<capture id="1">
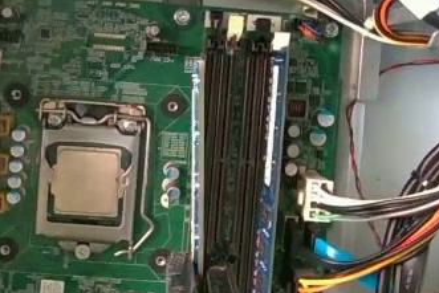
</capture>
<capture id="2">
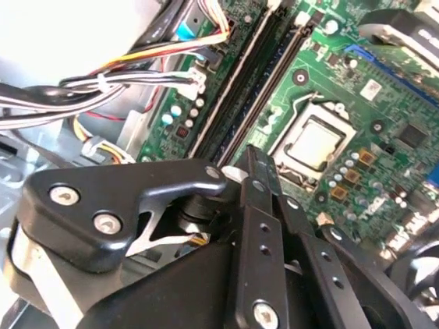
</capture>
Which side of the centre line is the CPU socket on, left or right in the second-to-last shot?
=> left
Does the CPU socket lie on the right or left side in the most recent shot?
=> right
